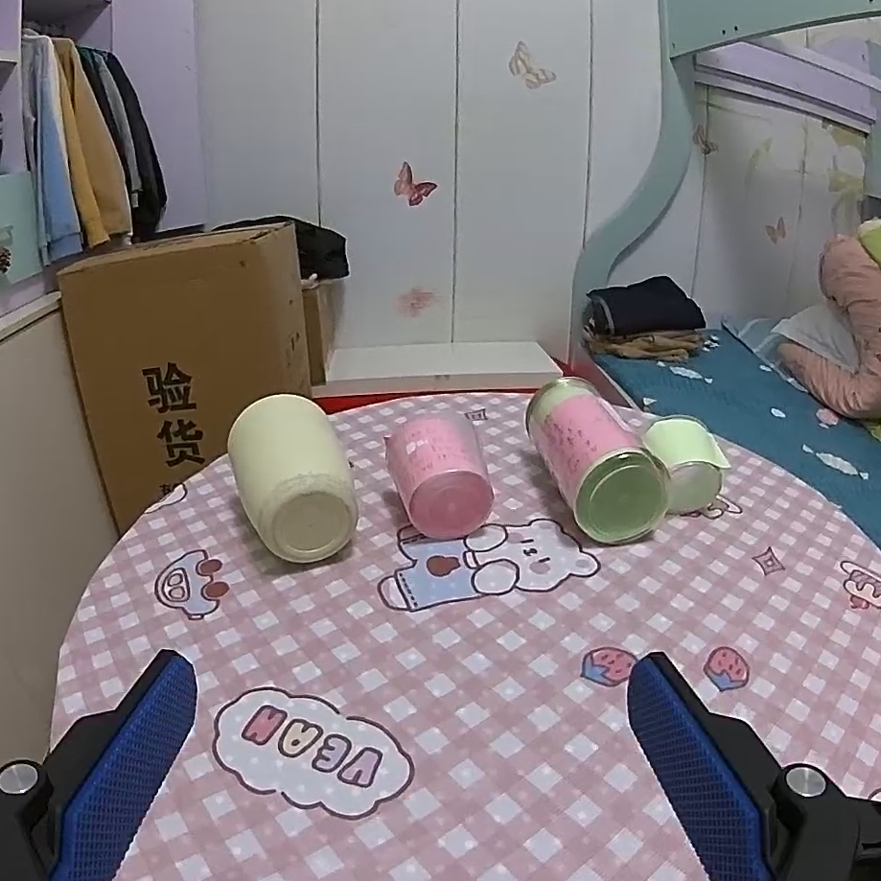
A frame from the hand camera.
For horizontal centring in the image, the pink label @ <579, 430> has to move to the left.
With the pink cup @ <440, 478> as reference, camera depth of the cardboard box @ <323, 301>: farther.
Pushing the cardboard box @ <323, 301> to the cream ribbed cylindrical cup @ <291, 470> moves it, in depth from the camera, closer
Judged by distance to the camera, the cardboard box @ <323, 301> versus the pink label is farther.
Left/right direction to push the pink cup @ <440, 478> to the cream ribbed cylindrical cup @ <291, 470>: left.
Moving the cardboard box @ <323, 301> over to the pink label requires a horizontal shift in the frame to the right.
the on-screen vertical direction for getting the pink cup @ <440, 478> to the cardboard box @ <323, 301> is up
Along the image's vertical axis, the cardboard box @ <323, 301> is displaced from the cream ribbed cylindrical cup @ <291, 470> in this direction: up.
